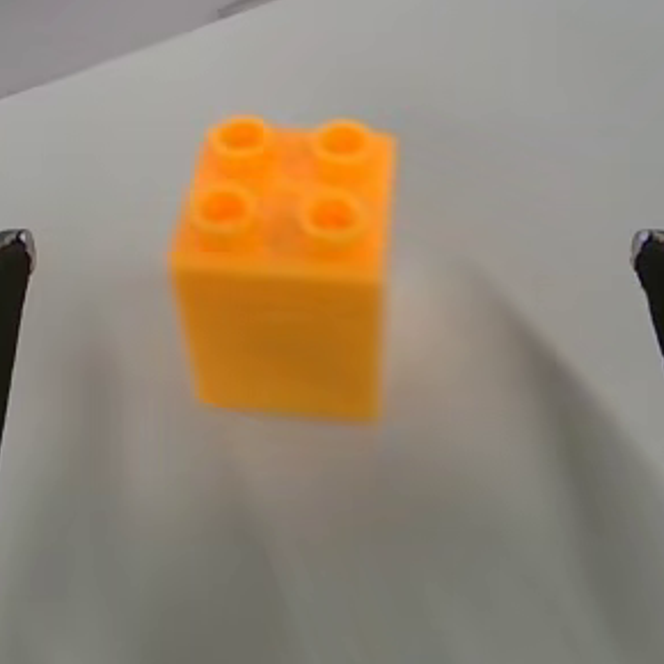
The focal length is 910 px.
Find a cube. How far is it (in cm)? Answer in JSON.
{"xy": [287, 269], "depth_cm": 12.7}
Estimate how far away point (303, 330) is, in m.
0.134
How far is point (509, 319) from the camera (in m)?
0.157
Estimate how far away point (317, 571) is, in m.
0.128
